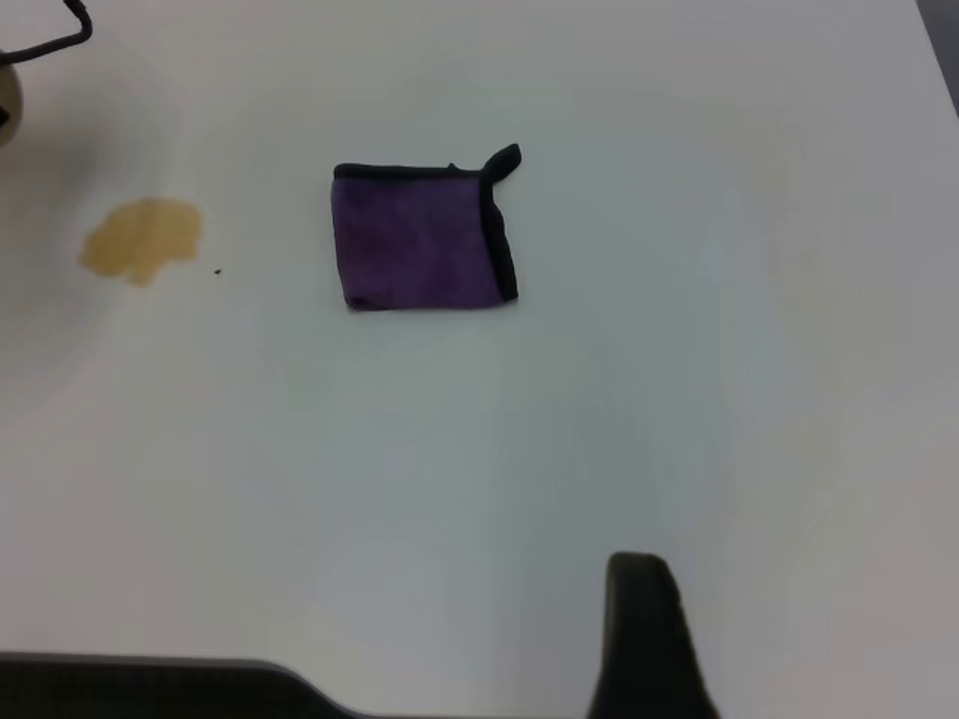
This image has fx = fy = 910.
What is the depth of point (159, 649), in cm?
46.6
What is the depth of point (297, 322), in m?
0.573
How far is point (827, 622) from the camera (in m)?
0.477
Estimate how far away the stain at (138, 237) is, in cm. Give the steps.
True span ≈ 7.0 cm
Opposite edges: (99, 226), (195, 254)
Span in the image = √((195 − 99)² + (254 − 226)²) = 100 px
Depth = focal length × true span ÷ span in the image = 910 × 7.0 ÷ 100 = 63.7 cm
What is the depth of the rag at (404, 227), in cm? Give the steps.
True span ≈ 11.1 cm
Opposite edges: (335, 229), (504, 226)
Span in the image = √((504 − 335)² + (229 − 226)²) = 169 px
Depth = focal length × true span ÷ span in the image = 910 × 11.1 ÷ 169 = 59.8 cm
